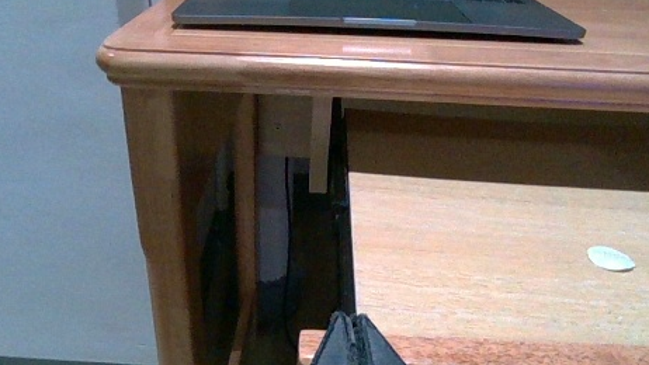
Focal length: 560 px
sideways alignment to the desk leg @ (162,124) (cm) = left: 10
the small white round disc @ (604,257) sideways correction (cm) = right: 16
remaining TCP advance to the desk leg @ (162,124) (cm) = 28
